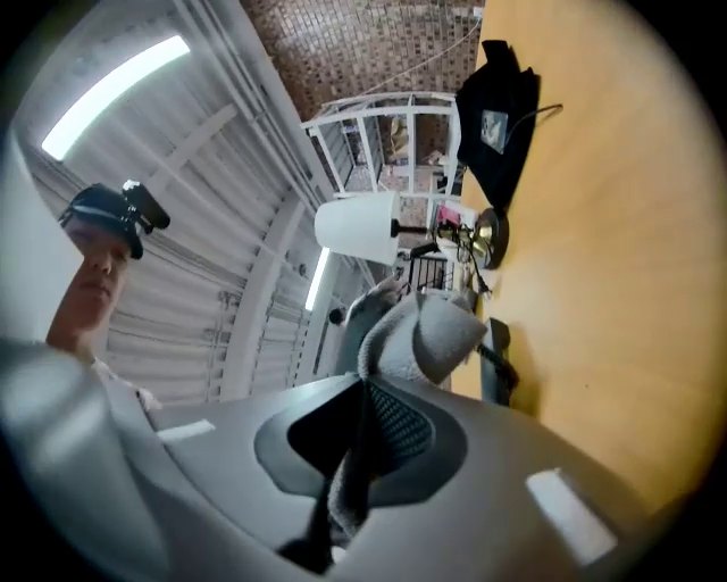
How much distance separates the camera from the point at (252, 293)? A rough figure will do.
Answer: That's 78 inches.
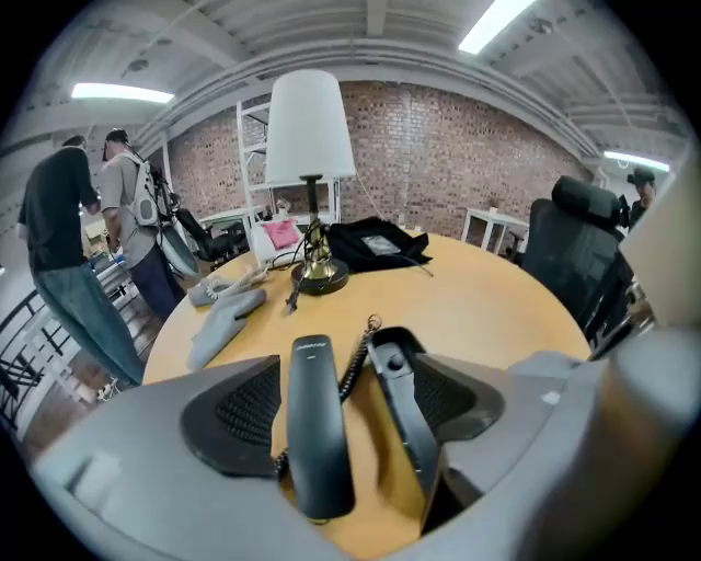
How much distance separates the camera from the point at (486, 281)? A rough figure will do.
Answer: That's 14 inches.
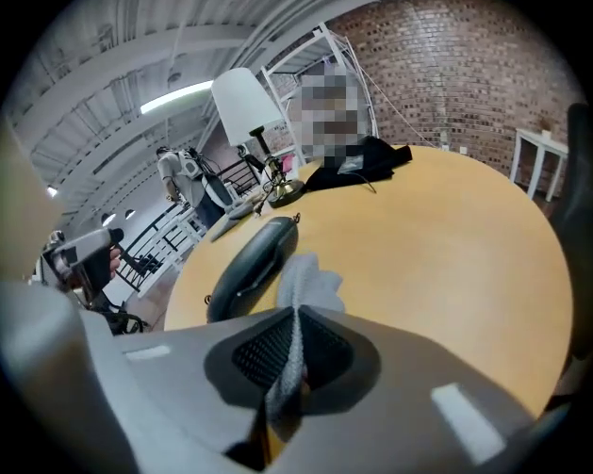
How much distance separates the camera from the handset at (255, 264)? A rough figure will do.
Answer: That's 7 inches.
